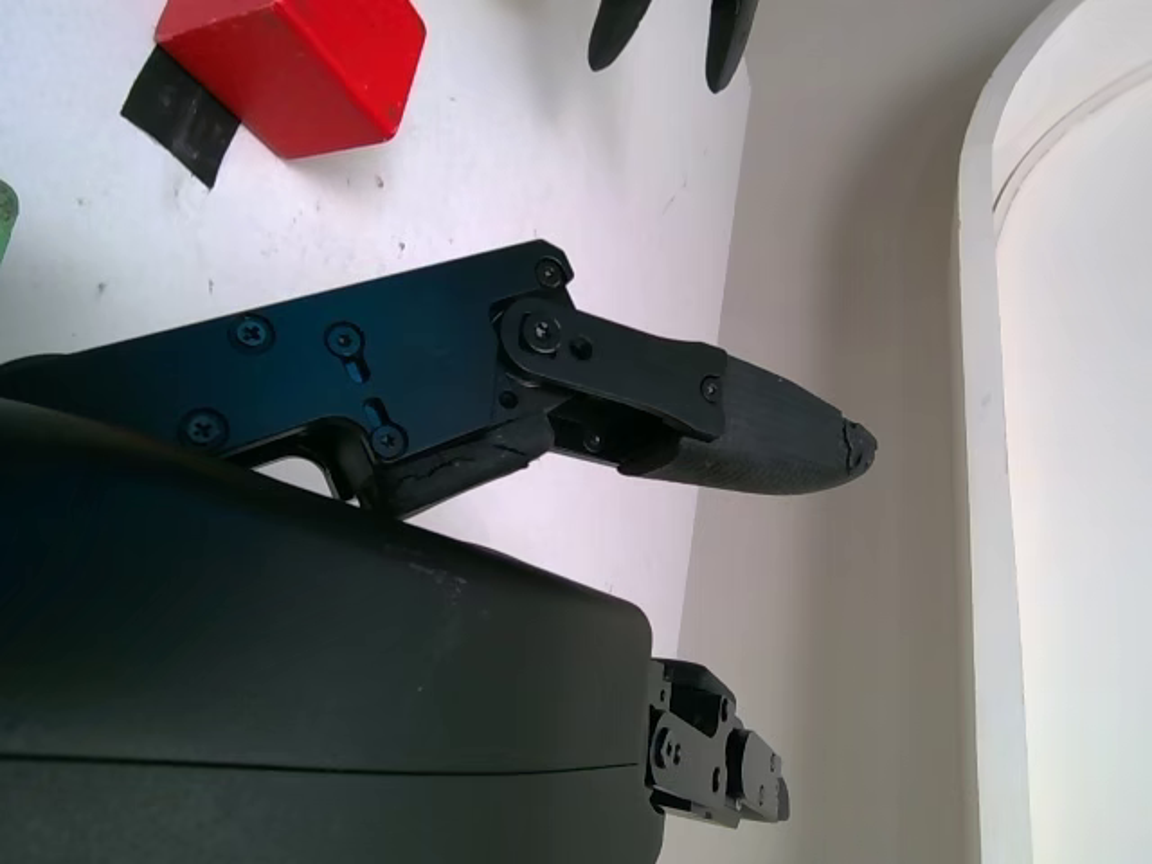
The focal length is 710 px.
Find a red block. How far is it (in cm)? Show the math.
Pixel: (314, 72)
Endpoints: (198, 79), (413, 79)
Size in the image = 413 - 198 = 215 px
Physical size ≈ 6.1 cm
Distance = focal length · physical size / size in the image = 710 · 6.1 / 215 = 20.1 cm
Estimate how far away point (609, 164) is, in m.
0.48
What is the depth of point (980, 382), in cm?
68.3
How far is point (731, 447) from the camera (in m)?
0.10
